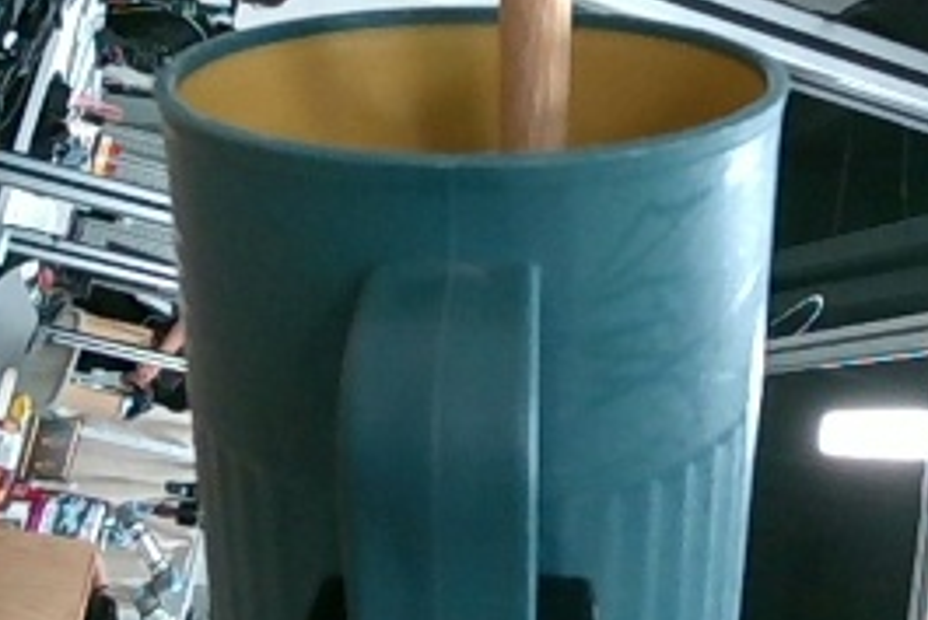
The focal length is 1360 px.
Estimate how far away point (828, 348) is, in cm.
197.4
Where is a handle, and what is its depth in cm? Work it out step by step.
Location: (439, 362)
Opposite edges: (353, 610), (535, 612)
Apparent size = √((535 − 353)² + (612 − 610)²) = 182 px
Physical size ≈ 1.7 cm
Distance from the camera = focal length × physical size ÷ apparent size = 1360 × 1.7 ÷ 182 = 12.7 cm
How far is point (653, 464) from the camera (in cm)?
14.8
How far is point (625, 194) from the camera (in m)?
0.139
